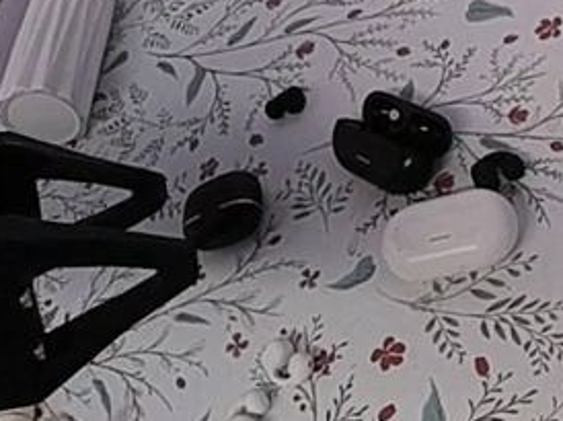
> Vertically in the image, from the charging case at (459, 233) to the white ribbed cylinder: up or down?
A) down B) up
B) up
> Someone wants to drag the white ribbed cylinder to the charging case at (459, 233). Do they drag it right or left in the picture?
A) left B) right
B) right
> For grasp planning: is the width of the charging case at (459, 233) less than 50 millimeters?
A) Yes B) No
A) Yes
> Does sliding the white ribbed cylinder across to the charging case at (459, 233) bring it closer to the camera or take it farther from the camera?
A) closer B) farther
A) closer
